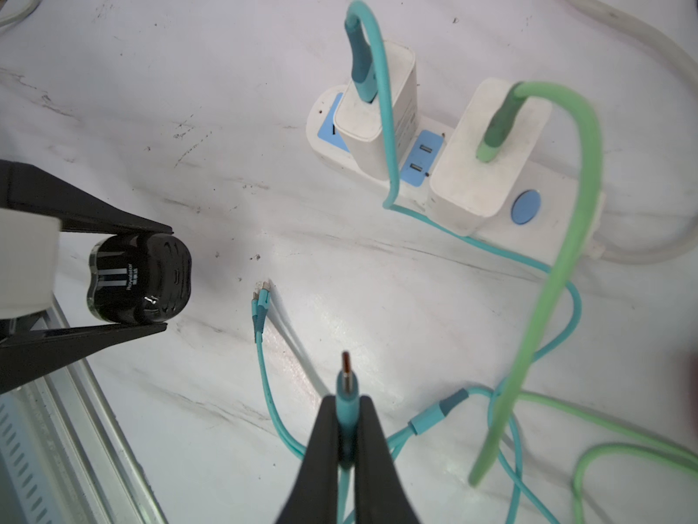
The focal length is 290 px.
Guess how far the point at <251, 412> is from the lens. Give it in millimetres.
About 234 millimetres
Which object, the point at <291, 242> or the point at <456, 380>, has more distance to the camera?
The point at <291, 242>
What's the spatial distance between the point at <456, 380> and the point at <174, 174>? Give it in millimetres.
About 288 millimetres
Please give distance of the point at <206, 437> from the point at <90, 105>. Give it in millimetres.
About 339 millimetres
I'm trying to tell which is farther from the camera, the point at <136, 22> or the point at <206, 437>.
The point at <136, 22>
